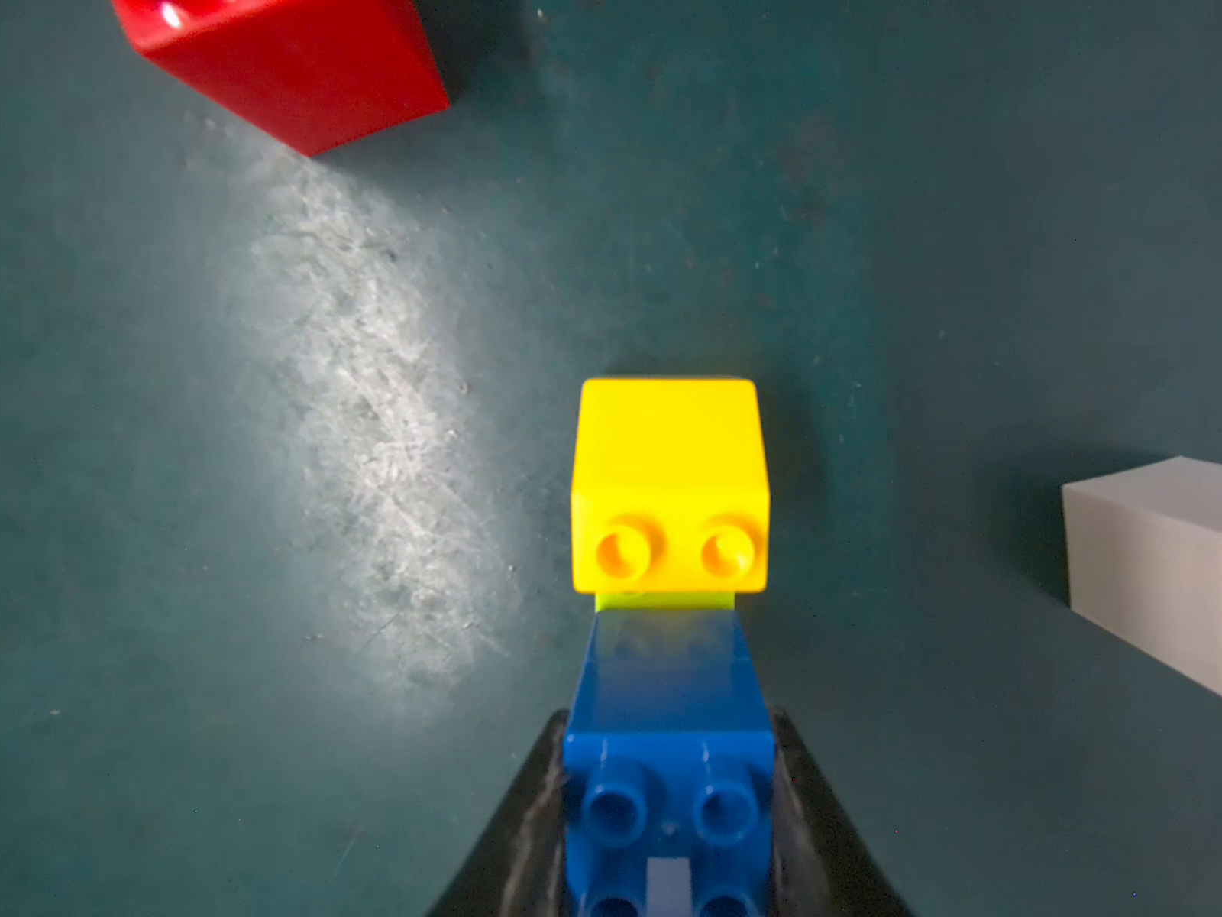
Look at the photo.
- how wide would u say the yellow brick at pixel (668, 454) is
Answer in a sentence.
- My estimate is 35mm.
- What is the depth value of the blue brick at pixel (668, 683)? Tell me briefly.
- About 87mm.
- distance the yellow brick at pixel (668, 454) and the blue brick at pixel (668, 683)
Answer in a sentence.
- That's roughly 37mm.
